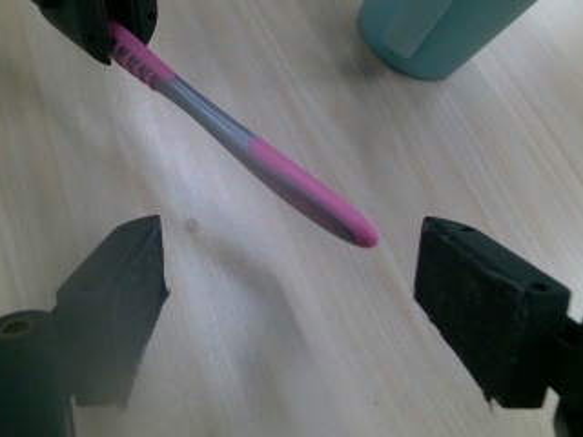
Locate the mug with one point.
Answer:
(432,31)

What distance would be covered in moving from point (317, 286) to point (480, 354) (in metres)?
0.09

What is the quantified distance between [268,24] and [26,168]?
0.472ft

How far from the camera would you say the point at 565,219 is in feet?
0.72

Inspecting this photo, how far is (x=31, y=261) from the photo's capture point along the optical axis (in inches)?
5.24

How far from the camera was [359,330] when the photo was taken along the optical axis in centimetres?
16.2

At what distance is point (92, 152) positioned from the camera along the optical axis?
0.512ft

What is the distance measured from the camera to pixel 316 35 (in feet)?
0.73

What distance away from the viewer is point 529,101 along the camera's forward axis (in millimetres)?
254

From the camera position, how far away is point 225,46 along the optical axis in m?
0.20

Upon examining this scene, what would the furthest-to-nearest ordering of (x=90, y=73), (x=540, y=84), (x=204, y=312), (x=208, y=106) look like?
1. (x=540, y=84)
2. (x=90, y=73)
3. (x=204, y=312)
4. (x=208, y=106)

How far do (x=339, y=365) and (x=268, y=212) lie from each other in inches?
2.65

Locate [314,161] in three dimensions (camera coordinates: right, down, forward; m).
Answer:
(0.010, -0.027, 0.187)

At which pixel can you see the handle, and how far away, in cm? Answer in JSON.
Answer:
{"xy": [270, 164], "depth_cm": 11.3}

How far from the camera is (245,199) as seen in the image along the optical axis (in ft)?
0.55

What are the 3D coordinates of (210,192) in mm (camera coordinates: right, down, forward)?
(-35, -11, 165)

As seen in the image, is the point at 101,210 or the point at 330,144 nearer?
the point at 101,210

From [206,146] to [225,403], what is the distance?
0.343 ft

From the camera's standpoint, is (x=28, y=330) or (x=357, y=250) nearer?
(x=28, y=330)
